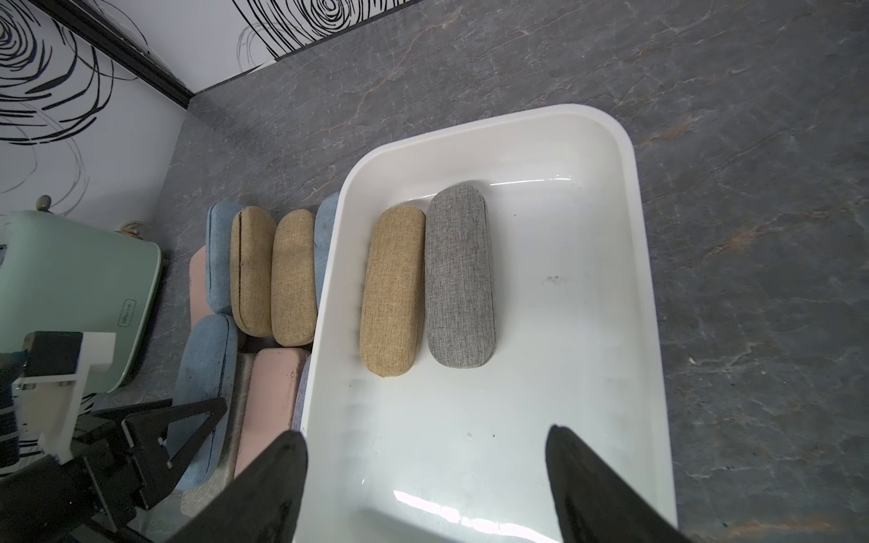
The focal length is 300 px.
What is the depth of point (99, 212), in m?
0.572
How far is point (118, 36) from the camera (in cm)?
59.1
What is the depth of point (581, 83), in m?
0.309
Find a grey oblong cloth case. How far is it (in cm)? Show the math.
Pixel: (460, 302)
Opposite edges: (453, 185), (463, 367)
Apparent span = √((463 − 453)² + (367 − 185)²) = 182 px
True span ≈ 15.7 cm
Depth = focal length × true span ÷ apparent span = 300 × 15.7 ÷ 182 = 25.9 cm
